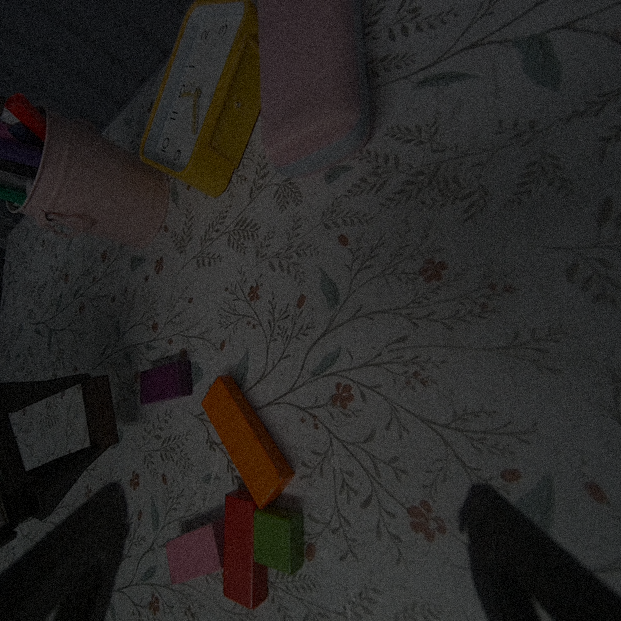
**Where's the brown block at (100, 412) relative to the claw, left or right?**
left

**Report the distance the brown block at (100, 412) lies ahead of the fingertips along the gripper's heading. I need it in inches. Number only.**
6.7

